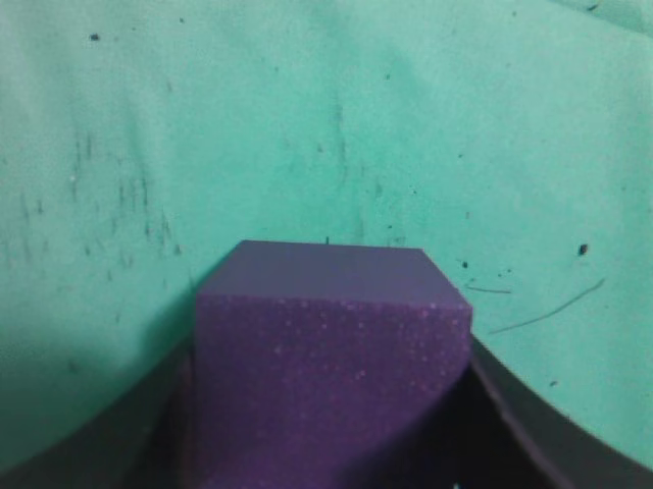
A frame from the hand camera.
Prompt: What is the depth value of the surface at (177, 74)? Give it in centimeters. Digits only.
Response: 14.6

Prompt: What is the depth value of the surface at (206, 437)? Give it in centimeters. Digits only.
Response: 10.1

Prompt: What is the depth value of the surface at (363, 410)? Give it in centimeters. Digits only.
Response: 10.0

